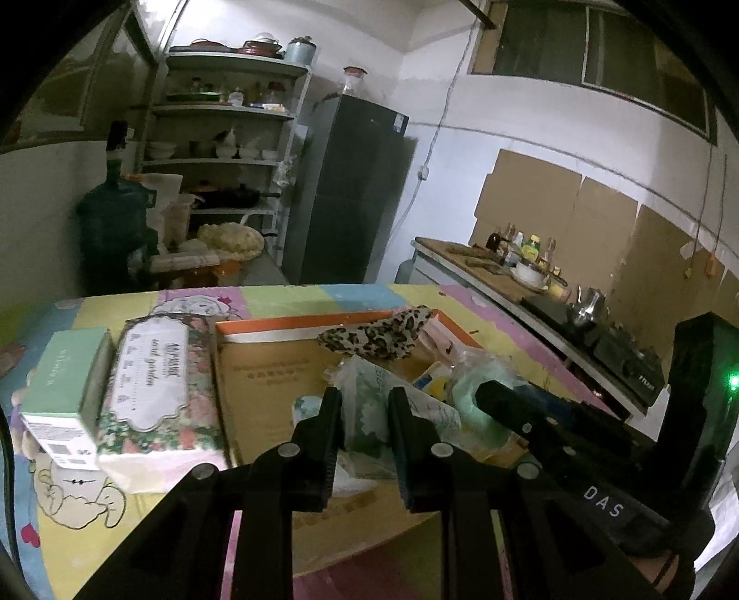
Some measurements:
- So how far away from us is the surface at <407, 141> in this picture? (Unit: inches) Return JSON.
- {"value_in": 75.0}
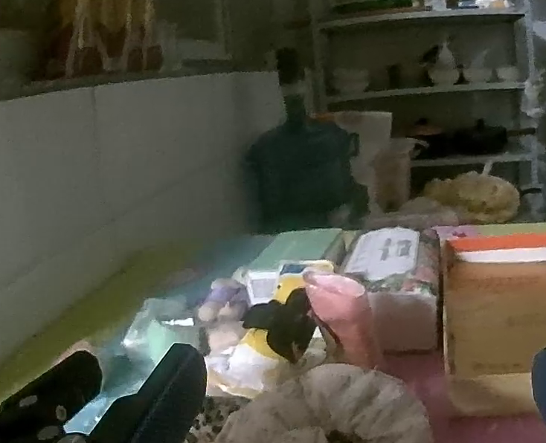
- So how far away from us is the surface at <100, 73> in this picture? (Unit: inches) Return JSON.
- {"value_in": 24.7}
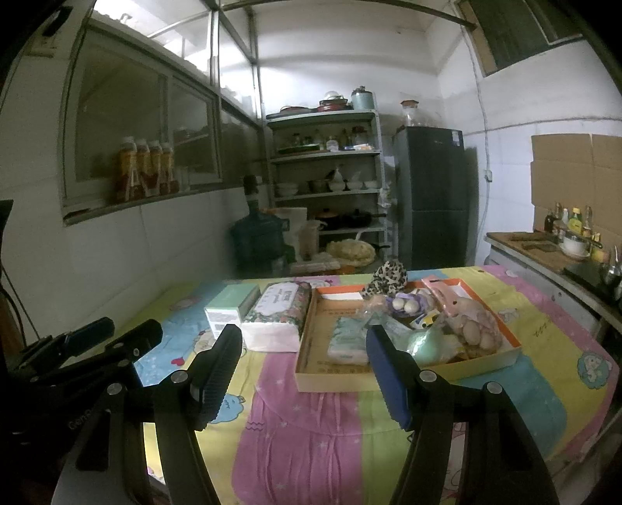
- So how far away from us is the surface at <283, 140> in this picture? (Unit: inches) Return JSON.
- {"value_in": 84.2}
